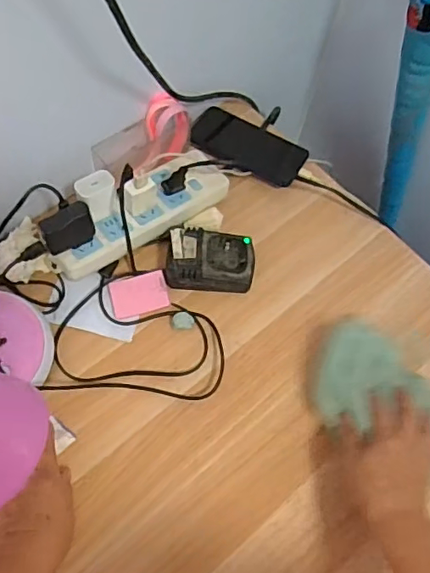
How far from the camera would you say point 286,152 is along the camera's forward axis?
78.0 centimetres

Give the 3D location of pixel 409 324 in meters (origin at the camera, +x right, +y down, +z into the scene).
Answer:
(0.231, 0.045, 0.650)

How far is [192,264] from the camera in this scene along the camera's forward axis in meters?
0.615

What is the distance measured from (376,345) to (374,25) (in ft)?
1.730

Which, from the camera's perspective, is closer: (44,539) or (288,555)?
(44,539)

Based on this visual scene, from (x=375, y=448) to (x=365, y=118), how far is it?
605 millimetres

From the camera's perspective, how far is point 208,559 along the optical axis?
523 mm

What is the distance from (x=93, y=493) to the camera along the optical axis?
0.537 metres

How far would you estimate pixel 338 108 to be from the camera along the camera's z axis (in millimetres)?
939

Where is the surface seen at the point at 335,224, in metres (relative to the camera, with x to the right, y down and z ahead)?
(0.154, -0.080, 0.696)

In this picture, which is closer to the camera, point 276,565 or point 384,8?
point 276,565

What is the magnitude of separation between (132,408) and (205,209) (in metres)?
0.256

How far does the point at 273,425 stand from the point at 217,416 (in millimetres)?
61

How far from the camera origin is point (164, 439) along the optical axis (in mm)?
568

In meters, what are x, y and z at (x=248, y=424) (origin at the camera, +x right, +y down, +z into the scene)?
(0.036, 0.148, 0.581)

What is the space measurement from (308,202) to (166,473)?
0.380 meters

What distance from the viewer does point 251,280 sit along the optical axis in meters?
0.646

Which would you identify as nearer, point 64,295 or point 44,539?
point 44,539

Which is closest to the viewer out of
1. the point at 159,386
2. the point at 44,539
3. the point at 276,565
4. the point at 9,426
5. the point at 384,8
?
the point at 9,426

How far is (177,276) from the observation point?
619 mm

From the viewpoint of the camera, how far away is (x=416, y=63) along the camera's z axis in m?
0.678

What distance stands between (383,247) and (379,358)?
16.7 cm

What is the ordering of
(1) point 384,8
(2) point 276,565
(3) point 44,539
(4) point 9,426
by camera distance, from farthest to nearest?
(1) point 384,8 > (2) point 276,565 > (3) point 44,539 > (4) point 9,426
